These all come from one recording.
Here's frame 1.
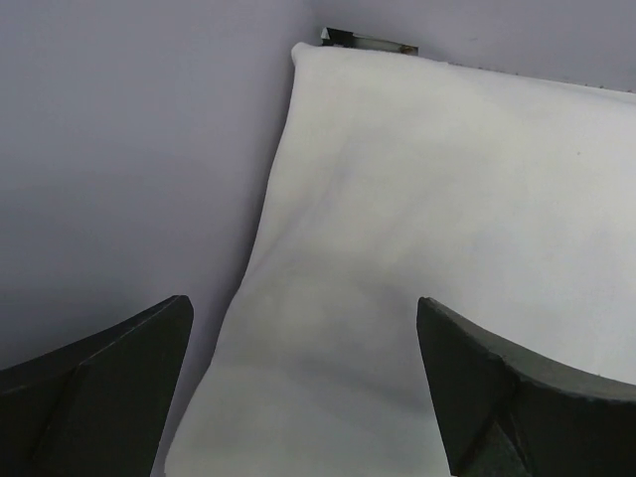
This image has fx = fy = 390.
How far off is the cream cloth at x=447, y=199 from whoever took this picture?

~7.7 in

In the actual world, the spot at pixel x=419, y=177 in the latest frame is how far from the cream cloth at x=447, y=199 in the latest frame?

~0.7 in

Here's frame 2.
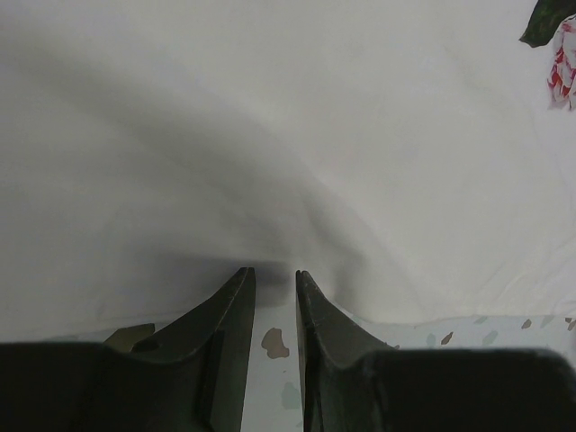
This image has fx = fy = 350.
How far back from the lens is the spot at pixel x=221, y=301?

~4.1 in

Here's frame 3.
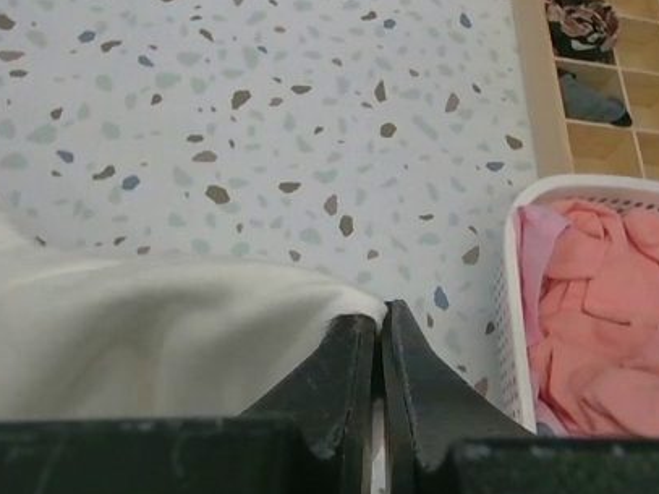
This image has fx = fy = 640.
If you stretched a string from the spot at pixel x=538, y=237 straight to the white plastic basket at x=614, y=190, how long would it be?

~4.2 in

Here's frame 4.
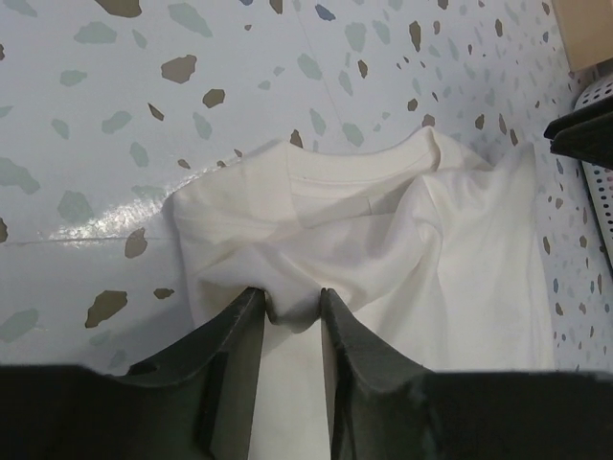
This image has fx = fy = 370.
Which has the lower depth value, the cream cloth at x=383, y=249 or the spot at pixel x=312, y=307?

the spot at pixel x=312, y=307

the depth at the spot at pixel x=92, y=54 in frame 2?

~4.4 in

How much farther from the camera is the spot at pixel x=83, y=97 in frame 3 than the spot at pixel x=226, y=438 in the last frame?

19.2 in

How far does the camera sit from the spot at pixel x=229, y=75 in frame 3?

~23.6 in

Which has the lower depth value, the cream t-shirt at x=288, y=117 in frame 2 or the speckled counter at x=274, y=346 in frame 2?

the cream t-shirt

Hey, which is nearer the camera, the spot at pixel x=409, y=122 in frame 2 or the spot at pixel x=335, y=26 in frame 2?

the spot at pixel x=335, y=26 in frame 2

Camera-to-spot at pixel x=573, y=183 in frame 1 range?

~7.3 in

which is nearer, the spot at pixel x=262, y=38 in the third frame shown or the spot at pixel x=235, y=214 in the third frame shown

the spot at pixel x=235, y=214 in the third frame shown

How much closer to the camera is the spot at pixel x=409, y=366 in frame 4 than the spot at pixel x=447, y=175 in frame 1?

4.8 in

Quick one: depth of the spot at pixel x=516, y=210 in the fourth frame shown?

~12.2 in

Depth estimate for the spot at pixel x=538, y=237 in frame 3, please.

~18.0 in

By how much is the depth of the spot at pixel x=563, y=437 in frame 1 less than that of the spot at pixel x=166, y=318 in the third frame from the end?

3.3 in

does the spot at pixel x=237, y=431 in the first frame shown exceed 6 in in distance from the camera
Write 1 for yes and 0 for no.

1

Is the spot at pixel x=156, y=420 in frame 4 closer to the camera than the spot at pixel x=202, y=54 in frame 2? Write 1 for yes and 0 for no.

1

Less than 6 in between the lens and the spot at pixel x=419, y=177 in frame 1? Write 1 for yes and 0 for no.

0

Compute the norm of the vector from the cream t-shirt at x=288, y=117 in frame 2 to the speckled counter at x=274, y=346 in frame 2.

~4.2 in

